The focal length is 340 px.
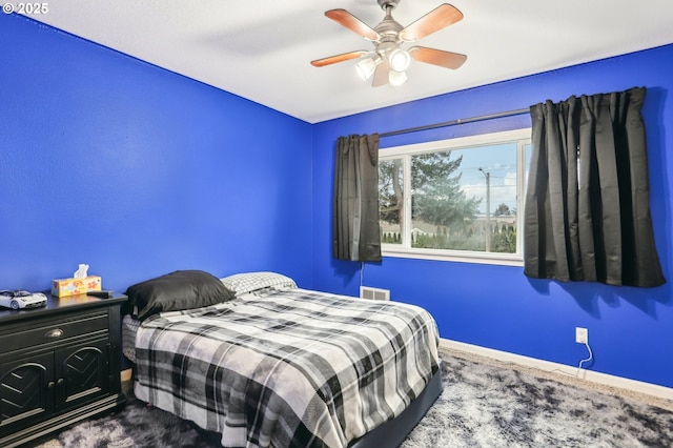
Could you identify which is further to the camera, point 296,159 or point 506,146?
point 296,159

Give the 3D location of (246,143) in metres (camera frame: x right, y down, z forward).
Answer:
(-0.95, -0.85, 3.63)

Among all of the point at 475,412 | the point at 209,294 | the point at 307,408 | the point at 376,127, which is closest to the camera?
the point at 307,408

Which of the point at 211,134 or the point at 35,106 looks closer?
the point at 35,106

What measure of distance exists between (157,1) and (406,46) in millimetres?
1683

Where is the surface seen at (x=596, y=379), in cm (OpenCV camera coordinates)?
(207, 123, 273)

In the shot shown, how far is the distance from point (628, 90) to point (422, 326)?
2338 mm

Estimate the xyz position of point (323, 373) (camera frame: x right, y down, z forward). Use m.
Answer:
(-0.06, 0.68, 1.55)

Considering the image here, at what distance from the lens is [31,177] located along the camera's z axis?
221 centimetres

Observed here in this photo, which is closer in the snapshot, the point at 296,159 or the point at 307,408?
the point at 307,408

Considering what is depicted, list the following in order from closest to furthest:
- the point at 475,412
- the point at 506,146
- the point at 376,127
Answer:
the point at 475,412
the point at 506,146
the point at 376,127

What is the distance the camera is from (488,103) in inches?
128

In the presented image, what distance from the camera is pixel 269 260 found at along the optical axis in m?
3.92

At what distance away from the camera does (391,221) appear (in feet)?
13.1

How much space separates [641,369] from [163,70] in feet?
14.7

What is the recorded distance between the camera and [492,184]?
132 inches

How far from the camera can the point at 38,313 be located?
72.2 inches

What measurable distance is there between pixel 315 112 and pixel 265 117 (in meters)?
0.60

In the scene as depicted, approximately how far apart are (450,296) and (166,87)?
326cm

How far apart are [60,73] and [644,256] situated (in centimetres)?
430

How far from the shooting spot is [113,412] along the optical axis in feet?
7.07

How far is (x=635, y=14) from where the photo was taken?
84.0 inches

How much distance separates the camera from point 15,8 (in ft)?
6.89
